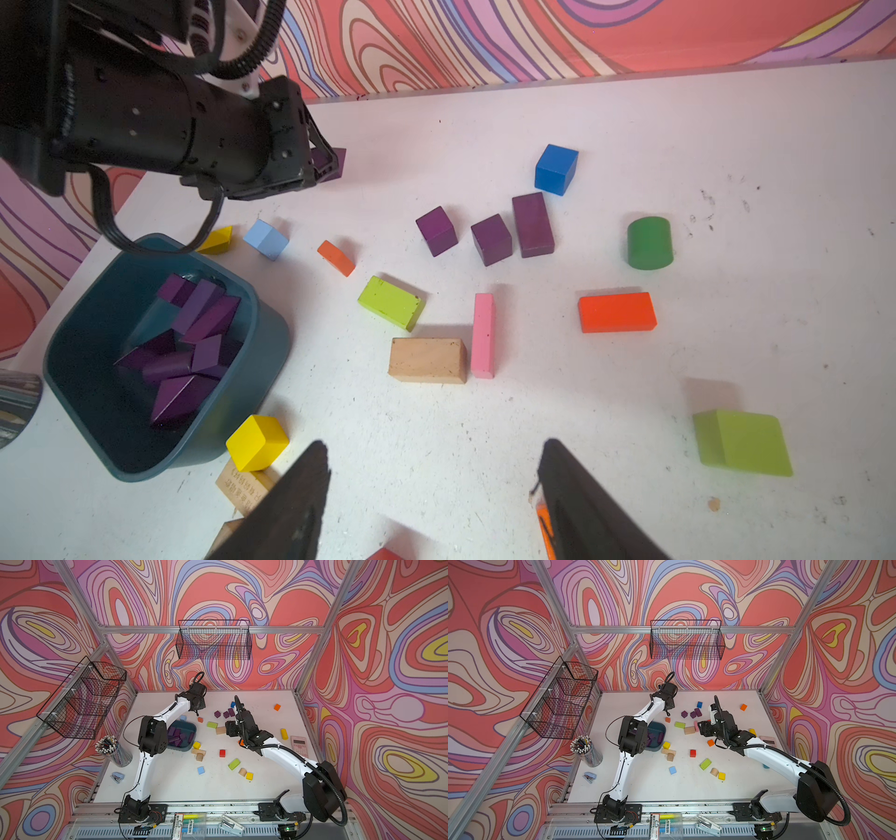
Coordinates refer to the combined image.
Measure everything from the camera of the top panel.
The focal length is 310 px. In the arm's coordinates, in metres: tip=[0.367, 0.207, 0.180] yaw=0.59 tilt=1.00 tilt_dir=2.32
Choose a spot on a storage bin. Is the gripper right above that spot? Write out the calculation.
Storage bin: at (253, 368)
Going straight down, the gripper lands at: (487, 467)
Error right in the image ≈ -0.193 m
Error up in the image ≈ 0.068 m
Image right, in the arm's axes = (cos(yaw), sin(yaw)) = (cos(0.59), sin(0.59)) = (0.831, 0.556)
Image up, in the arm's axes = (-sin(yaw), cos(yaw)) = (-0.556, 0.831)
Move = error right * image right + error up * image up = -0.193 * (0.831, 0.556) + 0.068 * (-0.556, 0.831) = (-0.198, -0.051) m
New position = tip + move = (0.367, 0.207) + (-0.198, -0.051) = (0.169, 0.156) m
Length of the move = sqrt((-0.198)^2 + (-0.051)^2) = 0.204 m
Lined up (within 0.02 m)? 0.204 >= 0.02, so no
